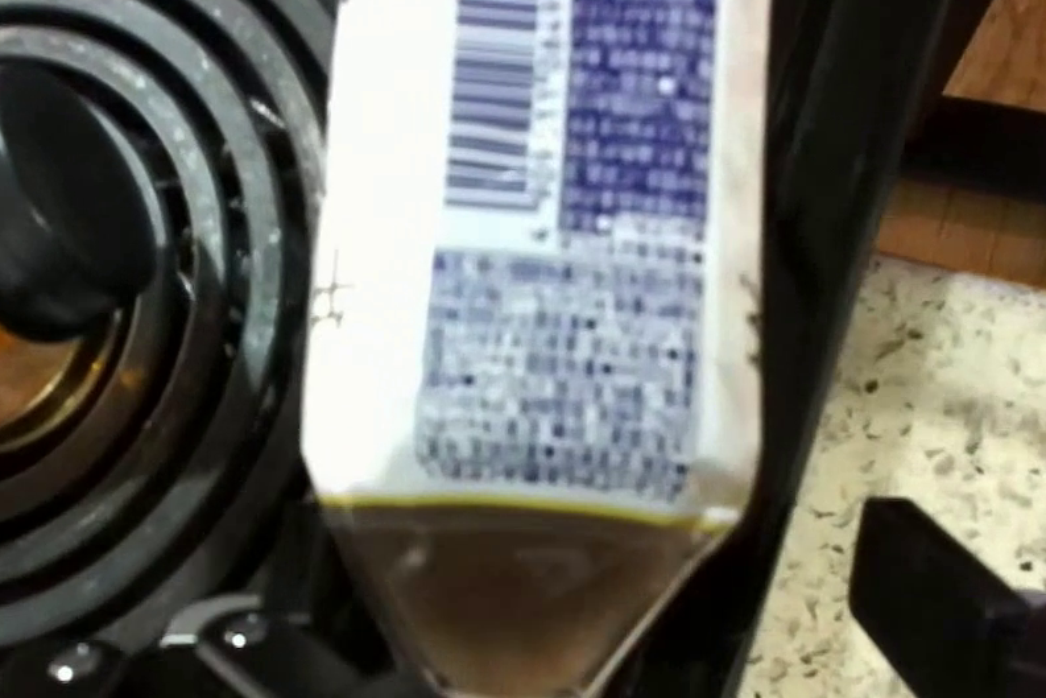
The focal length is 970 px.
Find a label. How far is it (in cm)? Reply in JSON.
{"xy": [536, 378], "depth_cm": 11.3}
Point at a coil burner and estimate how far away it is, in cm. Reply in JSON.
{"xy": [66, 500], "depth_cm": 18.7}
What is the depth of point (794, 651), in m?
0.21
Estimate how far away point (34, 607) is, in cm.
18.3
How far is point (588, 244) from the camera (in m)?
0.12
